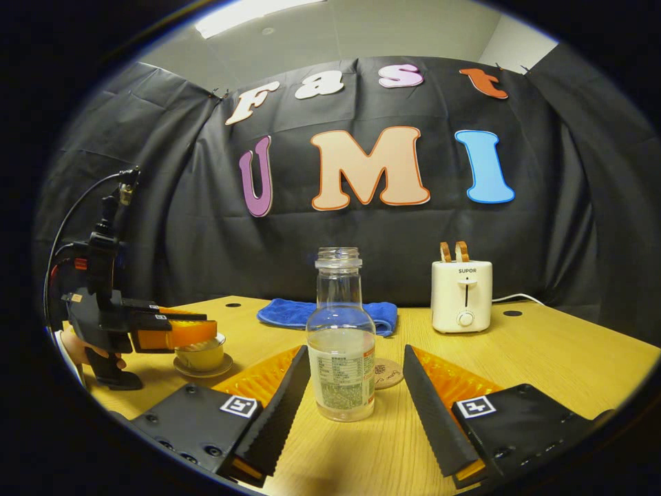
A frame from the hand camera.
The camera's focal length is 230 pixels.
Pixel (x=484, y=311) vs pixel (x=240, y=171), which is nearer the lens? pixel (x=484, y=311)
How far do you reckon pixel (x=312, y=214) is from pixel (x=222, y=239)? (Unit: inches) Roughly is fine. 19 in
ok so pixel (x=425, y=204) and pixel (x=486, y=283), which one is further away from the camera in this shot pixel (x=425, y=204)
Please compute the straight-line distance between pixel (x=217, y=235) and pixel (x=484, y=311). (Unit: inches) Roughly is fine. 42 in
